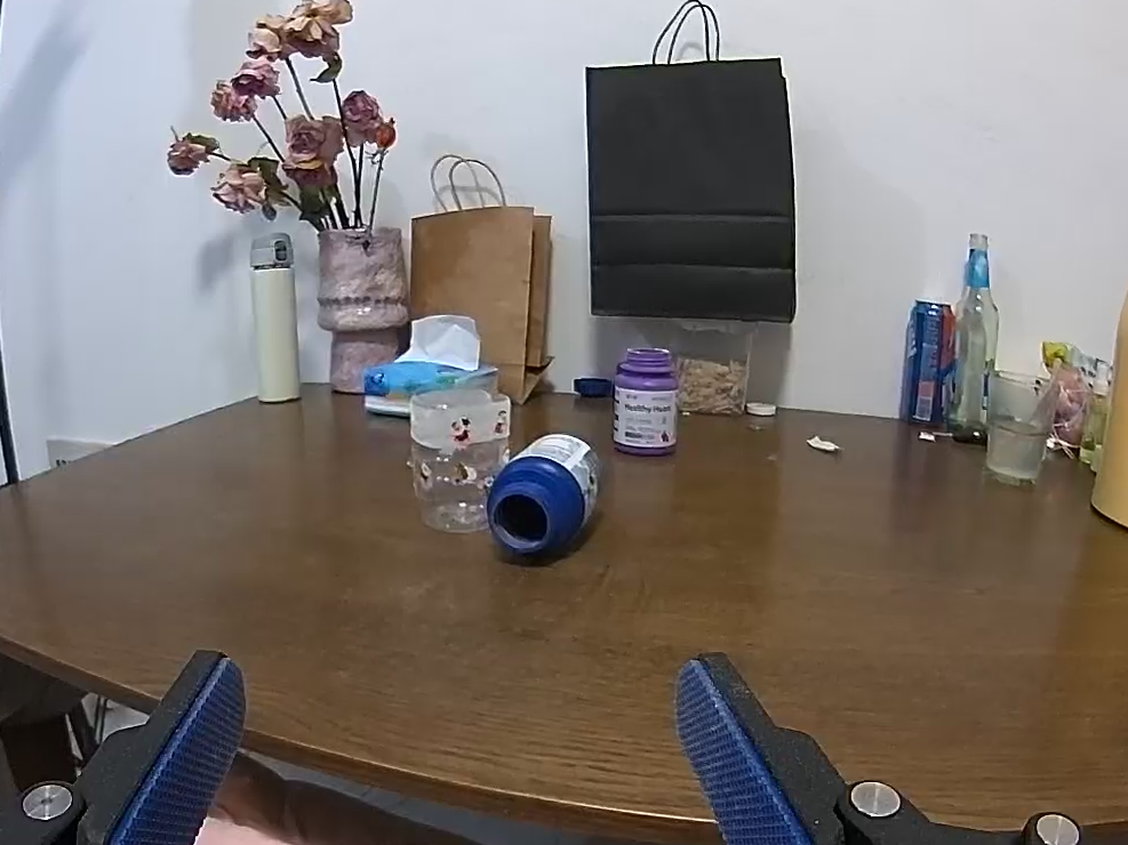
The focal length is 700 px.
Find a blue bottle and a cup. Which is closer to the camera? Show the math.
Blue bottle: pixel (543, 495), depth ≈ 41.2 cm
Cup: pixel (461, 428), depth ≈ 45.4 cm
Depths: 41.2 < 45.4
Closer to the camera: blue bottle
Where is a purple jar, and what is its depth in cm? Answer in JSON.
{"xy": [645, 408], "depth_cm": 65.3}
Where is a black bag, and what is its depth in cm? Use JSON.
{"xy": [689, 160], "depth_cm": 74.5}
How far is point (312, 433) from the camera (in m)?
0.771
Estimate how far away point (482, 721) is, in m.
0.281
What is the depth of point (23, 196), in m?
1.290
